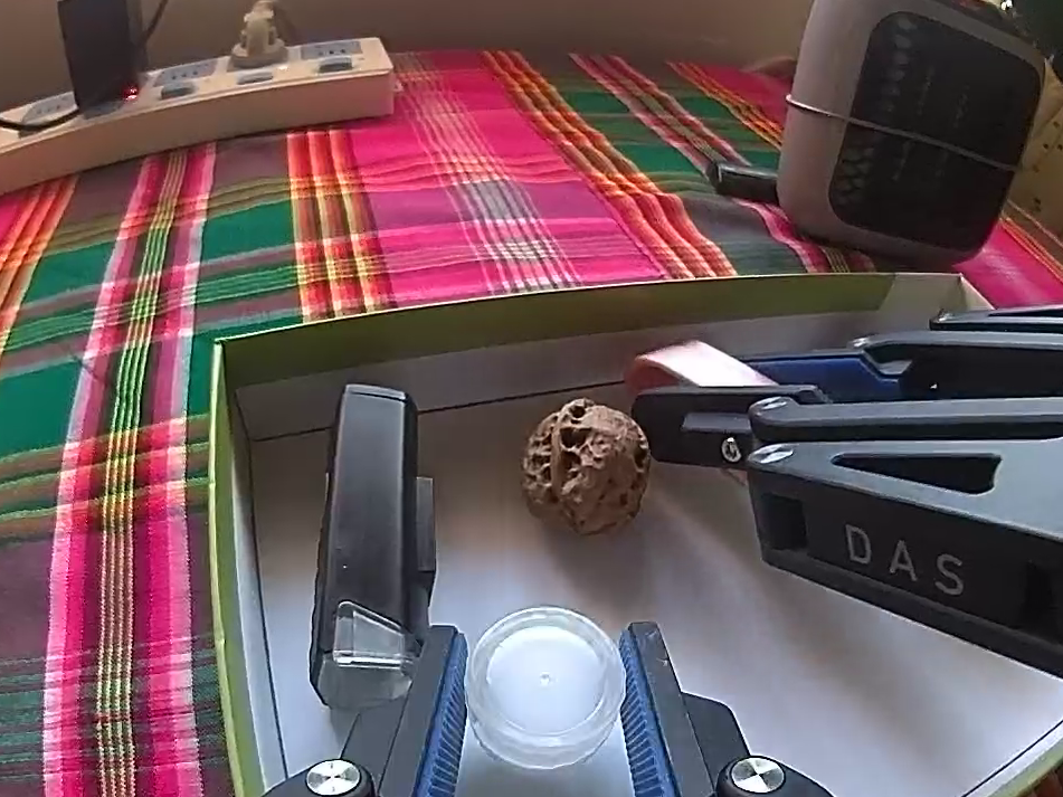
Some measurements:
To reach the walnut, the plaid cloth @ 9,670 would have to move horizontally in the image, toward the right.
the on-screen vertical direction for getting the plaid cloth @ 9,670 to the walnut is up
